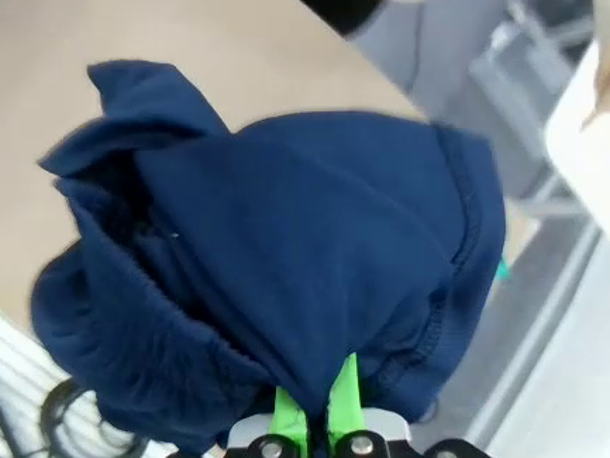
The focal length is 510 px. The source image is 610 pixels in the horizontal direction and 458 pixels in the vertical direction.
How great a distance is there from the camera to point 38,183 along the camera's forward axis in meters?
0.60

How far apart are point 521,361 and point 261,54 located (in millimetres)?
1708

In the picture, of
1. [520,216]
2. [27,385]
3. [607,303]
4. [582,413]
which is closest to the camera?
[27,385]

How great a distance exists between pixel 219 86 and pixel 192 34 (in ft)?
0.28

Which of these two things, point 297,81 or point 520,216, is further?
point 520,216

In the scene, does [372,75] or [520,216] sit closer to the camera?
[372,75]

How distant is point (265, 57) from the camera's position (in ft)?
2.29

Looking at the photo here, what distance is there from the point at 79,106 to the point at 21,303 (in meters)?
0.27

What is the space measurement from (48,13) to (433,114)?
1457mm

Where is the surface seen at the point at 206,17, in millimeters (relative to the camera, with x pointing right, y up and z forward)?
(-140, 297, 672)

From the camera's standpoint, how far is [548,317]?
1.94 m

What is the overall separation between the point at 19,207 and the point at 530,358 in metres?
1.91

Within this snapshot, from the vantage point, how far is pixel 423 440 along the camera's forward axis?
177.2cm

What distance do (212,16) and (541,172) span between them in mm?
1706

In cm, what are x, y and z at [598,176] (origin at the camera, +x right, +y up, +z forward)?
(58.5, 11.6, 91.4)

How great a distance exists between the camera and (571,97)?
35.18 inches

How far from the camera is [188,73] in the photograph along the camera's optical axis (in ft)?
2.18

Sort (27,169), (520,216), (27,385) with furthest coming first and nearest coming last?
1. (520,216)
2. (27,385)
3. (27,169)

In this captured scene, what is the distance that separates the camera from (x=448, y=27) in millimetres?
1837

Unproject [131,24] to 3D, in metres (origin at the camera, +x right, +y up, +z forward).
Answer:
(-0.238, 0.282, 0.640)

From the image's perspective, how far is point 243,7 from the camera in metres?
0.69

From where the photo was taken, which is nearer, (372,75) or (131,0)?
(131,0)

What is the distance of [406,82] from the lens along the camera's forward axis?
5.813 ft
